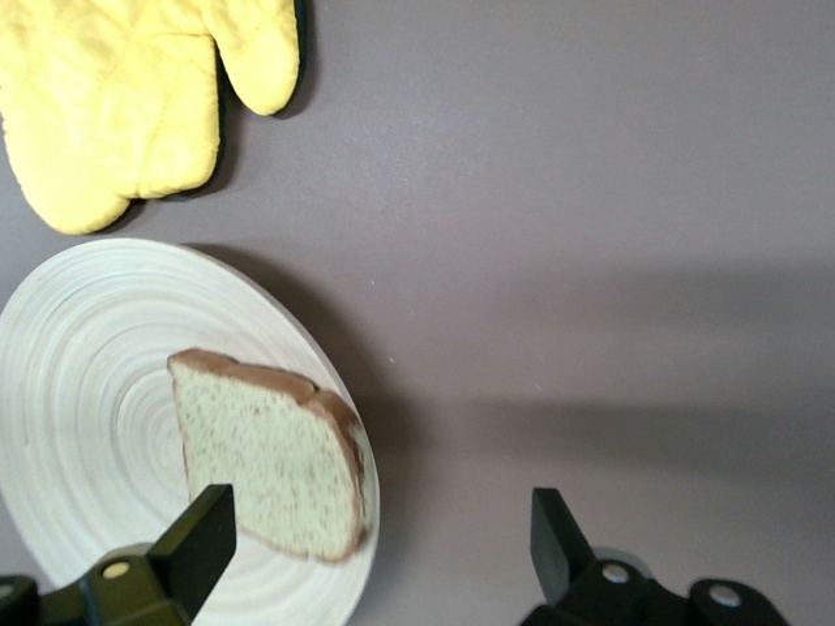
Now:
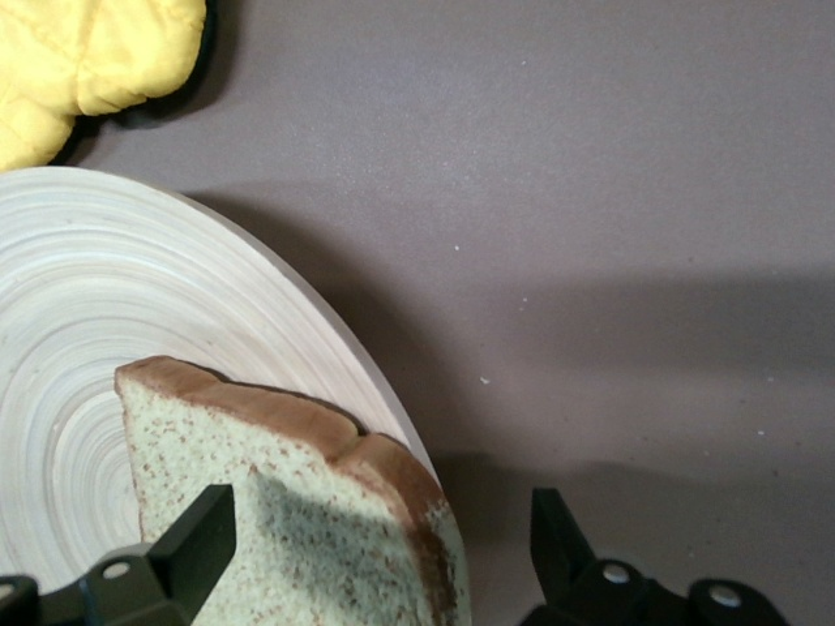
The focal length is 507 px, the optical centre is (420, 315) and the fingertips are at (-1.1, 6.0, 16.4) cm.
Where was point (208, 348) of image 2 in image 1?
[224, 343]
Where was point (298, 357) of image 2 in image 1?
[279, 348]
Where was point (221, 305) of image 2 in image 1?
[233, 318]
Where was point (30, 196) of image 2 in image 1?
[113, 253]
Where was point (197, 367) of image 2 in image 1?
[218, 354]
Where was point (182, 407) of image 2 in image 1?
[213, 378]
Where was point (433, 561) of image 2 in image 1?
[351, 450]
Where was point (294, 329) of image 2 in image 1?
[276, 331]
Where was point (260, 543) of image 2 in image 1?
[261, 452]
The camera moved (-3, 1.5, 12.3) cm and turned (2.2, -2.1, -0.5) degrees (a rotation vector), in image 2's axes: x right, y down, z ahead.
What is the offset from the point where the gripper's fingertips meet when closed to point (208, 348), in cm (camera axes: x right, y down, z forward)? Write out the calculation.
Match in image 1: (224, 343)
Lens distortion: small
Without the rotation = (224, 343) rotated by (-2.2, 2.1, 0.5) degrees = (244, 360)
Disparity in x = 244 - 208 = 36 px
Pixels from centre = 244 - 420 = -176 px
Depth = (focal length × move right - pixels from centre × move ahead) / disparity = (507 × (-3) - (-176) × 12.3) / 36 = (-1521 - (-2164.8)) / 36 = 643.8 / 36 = 17.9 cm
Right of the camera = (x - centre x) × depth / focal length = (208 - 420) × 17.9 / 507 = -7.5 cm
Down from the camera = (y - centre y) × depth / focal length = (348 - 315) × 17.9 / 507 = 1.2 cm
From the fingertips = (right, down, depth) - fingertips = (-7.5, 1.2, 17.9) - (-1.1, 6.0, 16.4) = (-6.4, -4.8, 1.5) cm
If I closed now, would that point be between the fingertips? no
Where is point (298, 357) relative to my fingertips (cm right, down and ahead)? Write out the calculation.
Match in image 1: (279, 348)
Lens distortion: small
Without the rotation = (279, 348) rotated by (-2.2, 2.1, 0.5) degrees = (298, 366)
Disparity in y = 366 - 357 = 9 px, too small to triangulate
Estimated depth ≈ 15.3 cm
Right of the camera = (x - centre x) × depth / focal length = (298 - 420) × 15.3 / 507 = -3.7 cm
Down from the camera = (y - centre y) × depth / focal length = (357 - 315) × 15.3 / 507 = 1.3 cm
From the fingertips = (right, down, depth) - fingertips = (-3.7, 1.3, 15.3) - (-1.1, 6.0, 16.4) = (-2.6, -4.7, -1.1) cm
If I closed now, would that point be between the fingertips? no
